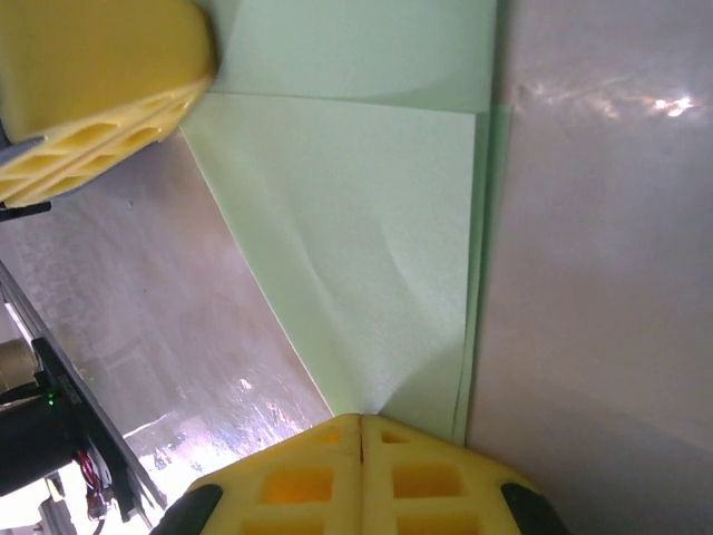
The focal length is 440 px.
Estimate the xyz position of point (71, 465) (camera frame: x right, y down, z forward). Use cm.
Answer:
(-24.2, 16.4, 36.8)

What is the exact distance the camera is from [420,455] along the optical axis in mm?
72

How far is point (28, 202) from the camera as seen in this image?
102mm

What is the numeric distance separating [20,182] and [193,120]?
0.040m

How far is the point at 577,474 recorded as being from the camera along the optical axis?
0.062 m

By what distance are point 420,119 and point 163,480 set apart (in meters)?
0.251

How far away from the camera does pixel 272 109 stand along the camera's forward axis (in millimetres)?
87

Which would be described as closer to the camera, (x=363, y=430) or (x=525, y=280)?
(x=525, y=280)

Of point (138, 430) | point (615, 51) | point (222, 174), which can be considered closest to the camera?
point (615, 51)

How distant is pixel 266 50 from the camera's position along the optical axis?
0.083 meters

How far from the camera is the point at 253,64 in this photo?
8.7 cm

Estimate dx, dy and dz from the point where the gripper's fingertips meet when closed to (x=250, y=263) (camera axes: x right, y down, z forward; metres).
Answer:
(-0.027, -0.037, 0.016)

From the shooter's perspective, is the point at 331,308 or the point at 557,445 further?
the point at 331,308

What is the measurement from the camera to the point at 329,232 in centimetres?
8.5

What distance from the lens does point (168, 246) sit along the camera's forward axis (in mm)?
142

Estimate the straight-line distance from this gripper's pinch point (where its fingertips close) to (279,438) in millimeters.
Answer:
41

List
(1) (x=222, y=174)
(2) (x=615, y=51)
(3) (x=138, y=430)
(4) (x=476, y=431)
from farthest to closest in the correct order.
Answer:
(3) (x=138, y=430) → (1) (x=222, y=174) → (4) (x=476, y=431) → (2) (x=615, y=51)

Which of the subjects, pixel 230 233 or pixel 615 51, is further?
pixel 230 233

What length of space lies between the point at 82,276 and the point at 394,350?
22.1cm

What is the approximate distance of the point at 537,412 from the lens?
64 mm

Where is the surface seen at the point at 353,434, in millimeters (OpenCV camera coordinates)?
(-1, 30, 80)

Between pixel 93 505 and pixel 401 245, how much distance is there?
40.5 centimetres

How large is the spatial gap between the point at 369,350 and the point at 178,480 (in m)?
0.182

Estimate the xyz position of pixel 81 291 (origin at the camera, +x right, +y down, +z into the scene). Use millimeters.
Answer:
(-158, 11, 249)

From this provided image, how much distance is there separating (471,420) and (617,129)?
1.93 inches

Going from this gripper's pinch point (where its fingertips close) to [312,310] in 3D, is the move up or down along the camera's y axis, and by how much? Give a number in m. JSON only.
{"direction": "up", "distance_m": 0.027}

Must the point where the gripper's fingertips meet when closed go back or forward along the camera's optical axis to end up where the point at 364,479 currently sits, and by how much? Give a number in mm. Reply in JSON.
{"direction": "back", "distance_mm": 28}
